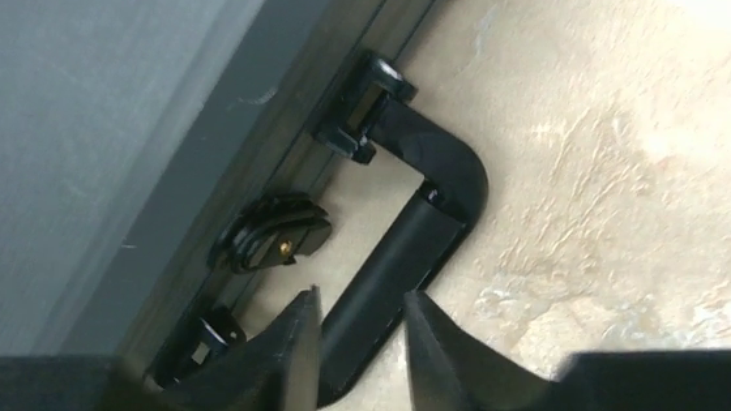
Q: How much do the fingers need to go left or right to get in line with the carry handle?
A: That's 29 mm right.
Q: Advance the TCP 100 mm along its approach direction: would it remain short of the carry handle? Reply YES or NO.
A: NO
